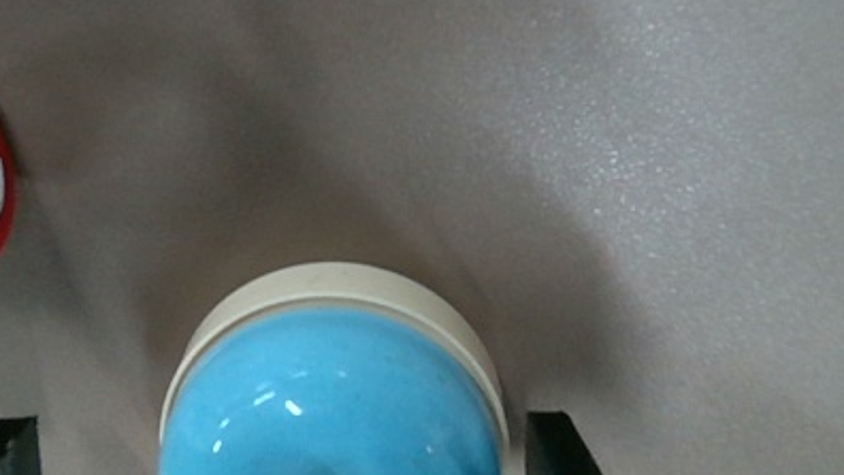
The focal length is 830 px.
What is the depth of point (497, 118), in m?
0.14
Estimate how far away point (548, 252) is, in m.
0.15
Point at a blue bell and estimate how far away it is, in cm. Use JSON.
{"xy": [333, 456], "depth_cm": 12.2}
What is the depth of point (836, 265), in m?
0.15
